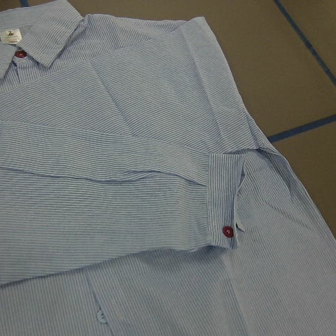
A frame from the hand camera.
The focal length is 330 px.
Is the red button at <227, 231> at less than 750 millimeters from the camera?

Yes

Who's farther from the camera here, the point at <258, 140> or the point at <31, 191>? Reply in plain English.

The point at <258, 140> sits farther back.

How distant is the red button at <227, 231> from the point at <31, 191>? Measure in millimeters. Reply in plain English.

Looks like 209 millimeters.

What's the distance from my viewpoint to the point at <160, 243>? Measure in millimeters. Reply in plain English.

Roughly 328 millimeters.

Calculate the distance from the point at <160, 243> to the point at <258, 140>. Measure in millimeters. Reply in plain English.

It's about 185 millimeters.

I want to know how far the point at <226, 129> is from the point at <314, 319>. Measure in millimeters. Reply in plain English.

Close to 234 millimeters.

Which one is deeper in the image, the point at <226, 129> or the point at <314, 319>? Reply in plain English.

The point at <226, 129> lies farther out.

